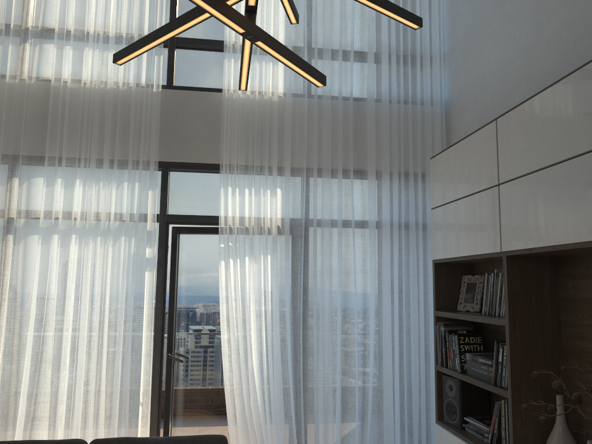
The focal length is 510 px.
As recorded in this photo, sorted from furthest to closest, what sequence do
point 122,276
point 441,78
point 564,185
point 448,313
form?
point 441,78 > point 122,276 > point 448,313 > point 564,185

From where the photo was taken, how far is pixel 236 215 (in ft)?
13.2

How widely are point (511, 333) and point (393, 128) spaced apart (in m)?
2.09

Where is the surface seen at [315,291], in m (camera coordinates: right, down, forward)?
(0.15, 0.55, 4.05)

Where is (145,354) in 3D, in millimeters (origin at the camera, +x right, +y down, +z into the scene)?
(-1122, 989, 3820)

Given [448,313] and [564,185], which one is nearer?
[564,185]

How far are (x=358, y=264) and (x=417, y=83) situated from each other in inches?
64.7

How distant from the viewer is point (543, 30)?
10.3 ft

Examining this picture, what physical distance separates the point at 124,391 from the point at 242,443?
1010 millimetres

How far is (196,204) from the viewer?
432 centimetres

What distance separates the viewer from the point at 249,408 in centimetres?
369

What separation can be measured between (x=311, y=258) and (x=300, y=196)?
20.0 inches

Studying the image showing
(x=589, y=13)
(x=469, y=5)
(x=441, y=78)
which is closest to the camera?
(x=589, y=13)

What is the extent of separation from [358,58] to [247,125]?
1.18 metres

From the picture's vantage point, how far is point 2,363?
3.67m

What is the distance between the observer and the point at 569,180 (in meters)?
2.35

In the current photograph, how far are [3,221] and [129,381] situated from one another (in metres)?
1.51

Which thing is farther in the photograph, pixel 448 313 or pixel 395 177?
pixel 395 177

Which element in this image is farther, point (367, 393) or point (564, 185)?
point (367, 393)

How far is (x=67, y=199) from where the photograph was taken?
388 cm

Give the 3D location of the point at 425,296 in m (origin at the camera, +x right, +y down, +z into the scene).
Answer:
(1.09, 0.63, 4.32)

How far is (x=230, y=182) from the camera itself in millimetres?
4188

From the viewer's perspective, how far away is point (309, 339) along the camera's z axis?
408cm
